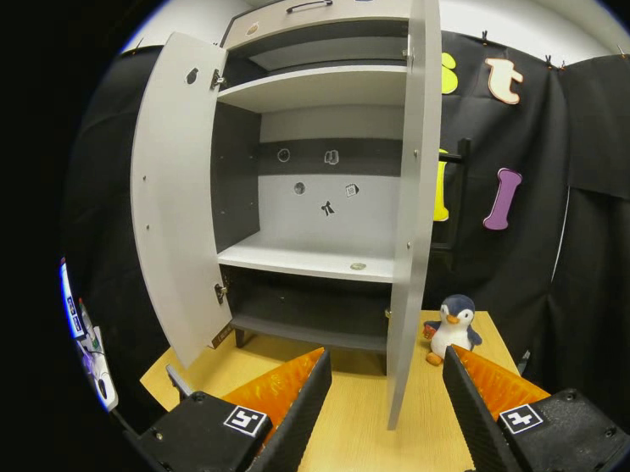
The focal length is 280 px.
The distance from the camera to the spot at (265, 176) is 86.3 cm.
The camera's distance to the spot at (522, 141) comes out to 76.4 cm.
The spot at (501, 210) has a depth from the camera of 86.7 cm.
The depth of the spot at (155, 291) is 47.7 cm.
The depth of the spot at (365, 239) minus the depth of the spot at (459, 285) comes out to -18.0 cm.
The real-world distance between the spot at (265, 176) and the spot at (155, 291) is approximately 54.5 cm.
